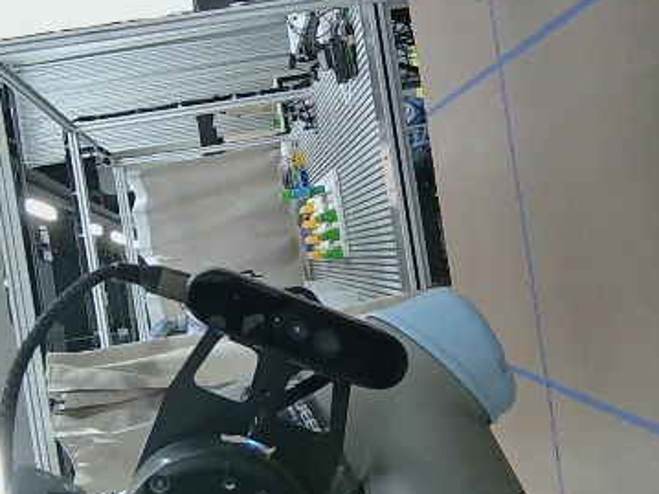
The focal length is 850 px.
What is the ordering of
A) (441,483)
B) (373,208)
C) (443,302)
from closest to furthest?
(441,483) → (443,302) → (373,208)

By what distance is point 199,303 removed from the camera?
0.311m

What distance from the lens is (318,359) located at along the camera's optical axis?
31.9cm

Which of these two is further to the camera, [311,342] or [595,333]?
[595,333]

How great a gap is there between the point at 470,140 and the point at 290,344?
962 mm

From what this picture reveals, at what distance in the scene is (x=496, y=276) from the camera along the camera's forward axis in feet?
4.005

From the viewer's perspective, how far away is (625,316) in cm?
83.9

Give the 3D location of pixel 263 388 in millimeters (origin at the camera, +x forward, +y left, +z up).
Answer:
(346, 27, -58)

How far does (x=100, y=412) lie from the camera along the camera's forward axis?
1.940 metres

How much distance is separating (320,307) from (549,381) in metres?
0.816

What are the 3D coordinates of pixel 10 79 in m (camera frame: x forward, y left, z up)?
(2.243, 0.865, 0.454)

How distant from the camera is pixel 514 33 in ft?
3.292

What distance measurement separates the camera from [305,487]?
1.113 feet

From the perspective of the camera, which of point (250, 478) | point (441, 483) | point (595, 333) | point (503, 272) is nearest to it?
point (250, 478)

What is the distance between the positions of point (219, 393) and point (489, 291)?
96.3 cm

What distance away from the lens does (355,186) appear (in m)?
2.547

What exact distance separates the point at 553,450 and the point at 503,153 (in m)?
0.384

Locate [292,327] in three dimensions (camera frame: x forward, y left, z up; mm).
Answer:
(317, 14, -30)

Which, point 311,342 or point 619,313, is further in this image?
point 619,313

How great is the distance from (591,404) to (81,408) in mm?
1328

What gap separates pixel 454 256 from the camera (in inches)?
56.28

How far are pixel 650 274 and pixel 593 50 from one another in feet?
0.704
